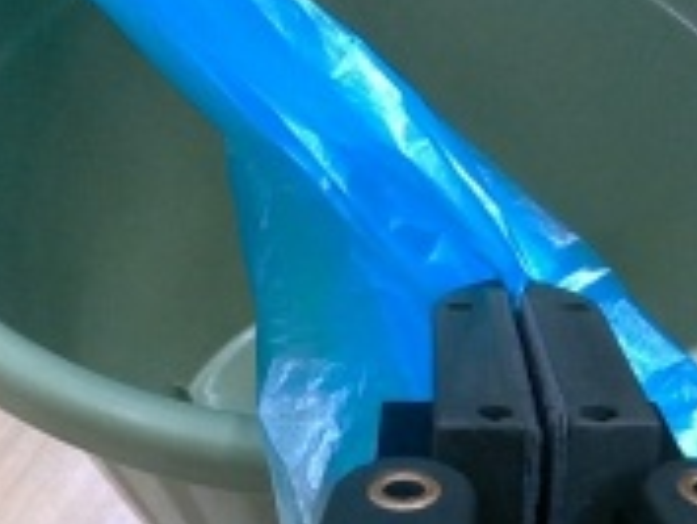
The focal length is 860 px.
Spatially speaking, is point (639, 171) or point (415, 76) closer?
point (639, 171)

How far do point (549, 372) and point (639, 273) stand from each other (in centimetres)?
19.5

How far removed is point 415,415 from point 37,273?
17.0 centimetres

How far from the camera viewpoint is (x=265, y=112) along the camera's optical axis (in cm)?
14.1

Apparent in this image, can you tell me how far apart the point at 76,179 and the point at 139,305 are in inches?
2.21

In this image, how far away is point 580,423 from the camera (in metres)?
0.077

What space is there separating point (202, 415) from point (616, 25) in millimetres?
203

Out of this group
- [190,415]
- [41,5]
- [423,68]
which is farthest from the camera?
[423,68]

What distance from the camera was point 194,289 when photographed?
0.321 metres

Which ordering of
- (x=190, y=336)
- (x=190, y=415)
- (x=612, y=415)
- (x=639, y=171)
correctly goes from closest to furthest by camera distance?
(x=612, y=415)
(x=190, y=415)
(x=639, y=171)
(x=190, y=336)

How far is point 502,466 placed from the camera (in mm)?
77

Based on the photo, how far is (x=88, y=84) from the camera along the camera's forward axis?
10.06 inches

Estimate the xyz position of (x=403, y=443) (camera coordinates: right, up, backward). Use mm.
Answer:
(6, -19, -87)

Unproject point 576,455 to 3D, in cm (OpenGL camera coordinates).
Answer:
(2.1, -1.8, -7.7)

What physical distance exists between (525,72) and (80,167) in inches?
5.68

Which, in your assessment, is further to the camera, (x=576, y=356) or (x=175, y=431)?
(x=175, y=431)

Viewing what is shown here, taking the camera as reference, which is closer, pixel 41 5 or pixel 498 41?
pixel 41 5

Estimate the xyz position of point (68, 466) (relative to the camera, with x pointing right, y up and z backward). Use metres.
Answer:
(-0.108, -0.080, -0.339)

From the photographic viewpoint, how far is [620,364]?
8.7 centimetres

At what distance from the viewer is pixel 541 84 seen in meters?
0.286

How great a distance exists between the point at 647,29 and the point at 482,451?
211mm

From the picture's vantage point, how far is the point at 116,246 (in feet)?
0.915

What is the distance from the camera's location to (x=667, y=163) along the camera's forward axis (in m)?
0.254
